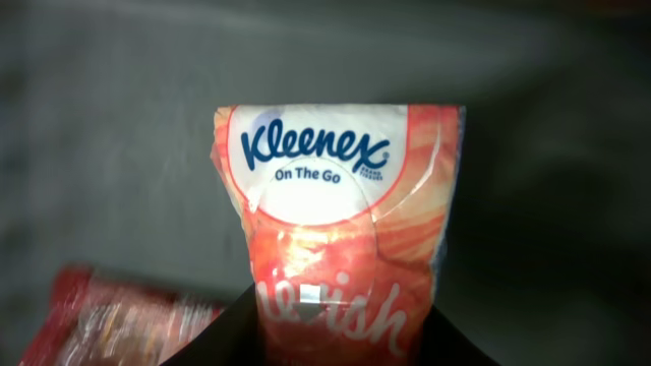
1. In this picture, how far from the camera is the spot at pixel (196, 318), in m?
0.149 m.
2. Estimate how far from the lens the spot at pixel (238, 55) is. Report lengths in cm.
14.3 cm.
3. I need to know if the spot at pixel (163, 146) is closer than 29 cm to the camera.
Yep.
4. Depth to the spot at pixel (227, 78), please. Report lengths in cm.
14.5 cm.
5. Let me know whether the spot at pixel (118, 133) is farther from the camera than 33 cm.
Nope.
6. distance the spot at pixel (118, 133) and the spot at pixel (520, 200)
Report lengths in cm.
18.6 cm.
